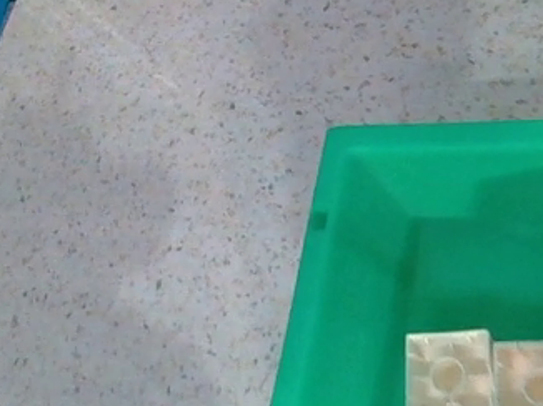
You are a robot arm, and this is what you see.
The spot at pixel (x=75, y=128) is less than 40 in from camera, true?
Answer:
yes
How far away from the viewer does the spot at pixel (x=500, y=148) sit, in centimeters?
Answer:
about 19.4 cm
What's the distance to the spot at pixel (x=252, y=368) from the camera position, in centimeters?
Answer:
about 30.2 cm
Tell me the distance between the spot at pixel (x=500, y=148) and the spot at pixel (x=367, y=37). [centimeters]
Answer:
about 16.5 cm
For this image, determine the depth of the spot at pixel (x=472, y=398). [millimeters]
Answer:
about 221 mm
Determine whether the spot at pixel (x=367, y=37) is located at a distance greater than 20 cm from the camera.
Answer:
yes
